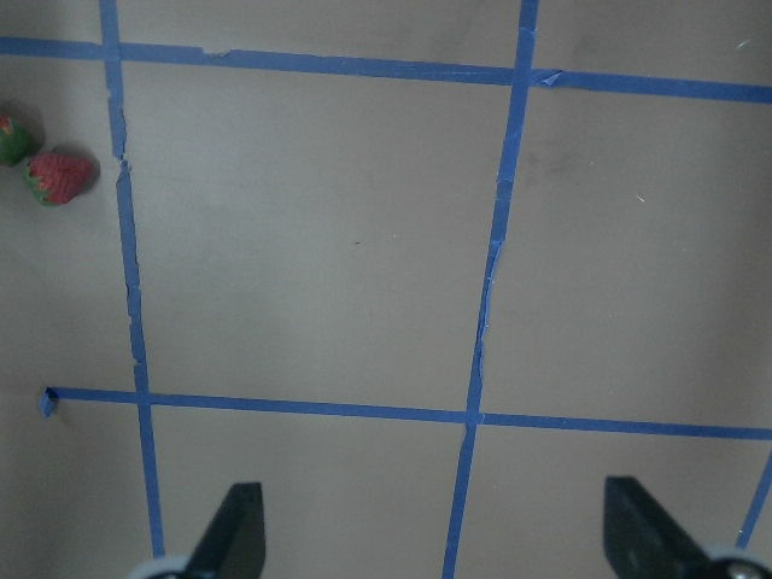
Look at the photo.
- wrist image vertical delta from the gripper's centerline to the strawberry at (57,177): Up: 4.2 inches
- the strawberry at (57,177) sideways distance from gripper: Left: 8.4 inches
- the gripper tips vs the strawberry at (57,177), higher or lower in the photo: Lower
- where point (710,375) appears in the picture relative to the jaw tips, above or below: Above
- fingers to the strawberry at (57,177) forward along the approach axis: 7.3 inches
